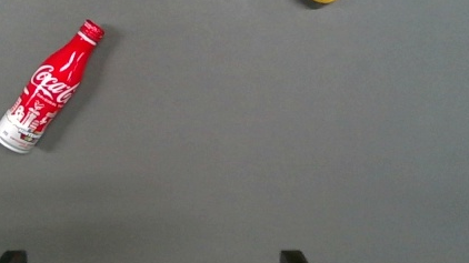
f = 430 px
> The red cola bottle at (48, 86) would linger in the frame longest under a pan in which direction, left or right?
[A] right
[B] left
[B] left
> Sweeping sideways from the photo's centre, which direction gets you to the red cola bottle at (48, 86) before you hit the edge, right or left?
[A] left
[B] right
[A] left
